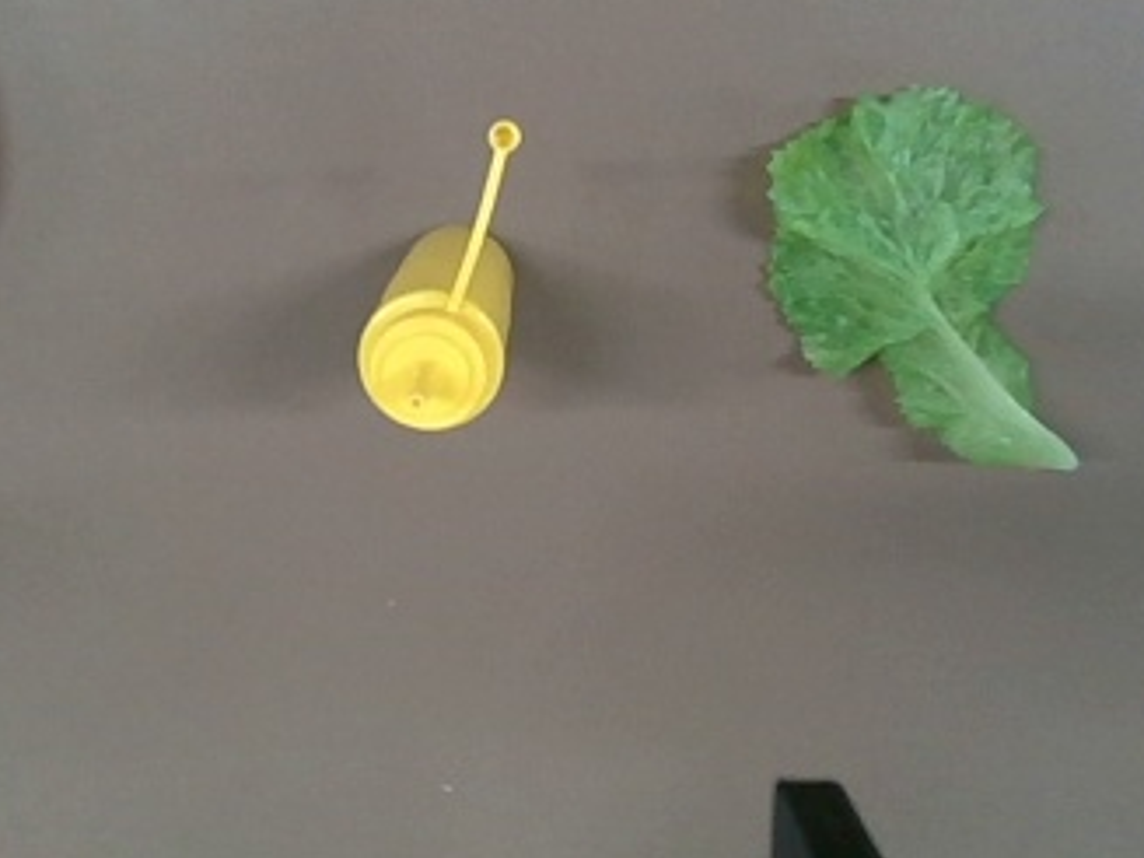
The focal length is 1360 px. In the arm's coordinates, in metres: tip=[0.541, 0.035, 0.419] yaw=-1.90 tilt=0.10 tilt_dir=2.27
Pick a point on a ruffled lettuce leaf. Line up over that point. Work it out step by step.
Ruffled lettuce leaf: pixel (911, 250)
Where the gripper would land: (477, 335)
Offset right in the picture: about 0.170 m
Offset up in the picture: about 0.007 m
Picture right, in the arm's axes = (cos(yaw), sin(yaw)) = (cos(-1.90), sin(-1.90)) = (-0.323, -0.946)
Picture up, in the arm's axes = (-sin(yaw), cos(yaw)) = (0.946, -0.323)
Move = offset right * picture right + offset up * picture up = 0.170 * (-0.323, -0.946) + 0.007 * (0.946, -0.323) = (-0.048, -0.163) m
New position = tip + move = (0.541, 0.035) + (-0.048, -0.163) = (0.493, -0.128) m
Distance to move = sqrt((-0.048)^2 + (-0.163)^2) = 0.170 m
Lined up already (within 0.02 m)? 0.170 >= 0.02, so no
